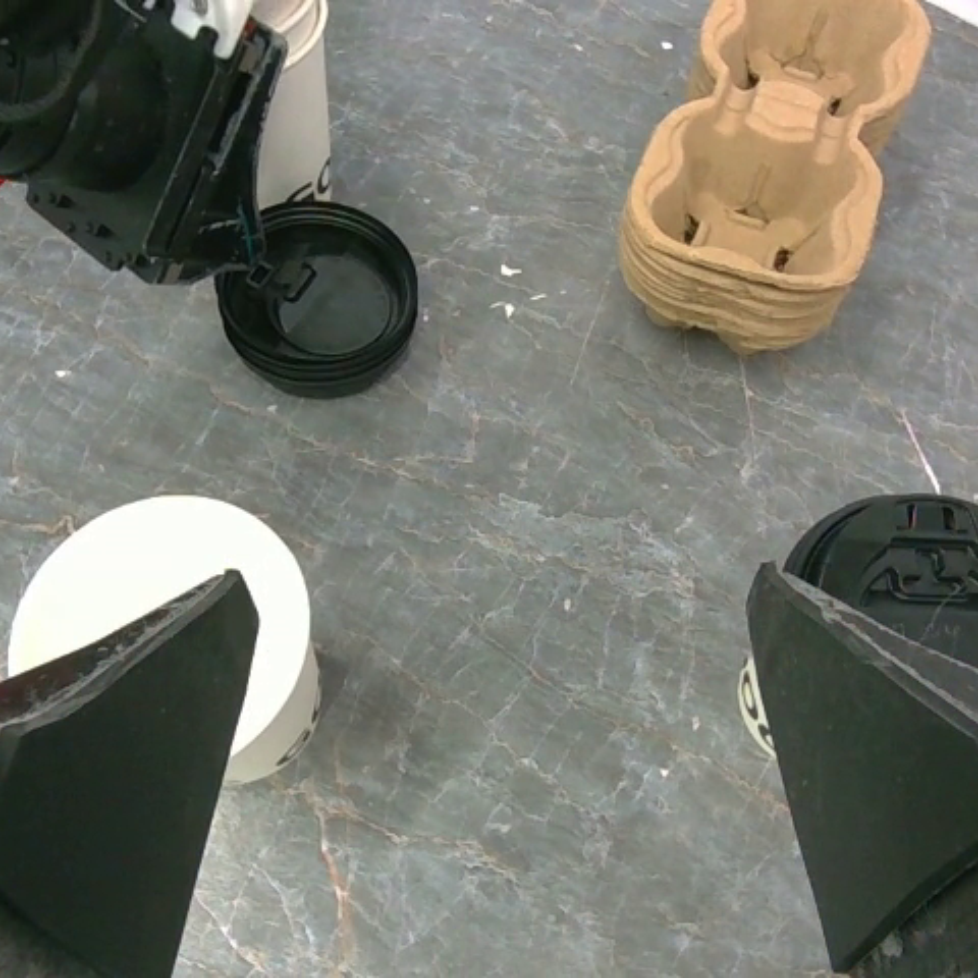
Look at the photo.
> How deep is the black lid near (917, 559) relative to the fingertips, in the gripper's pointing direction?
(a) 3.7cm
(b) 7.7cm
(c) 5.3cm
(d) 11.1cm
b
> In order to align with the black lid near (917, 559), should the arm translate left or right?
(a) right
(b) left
a
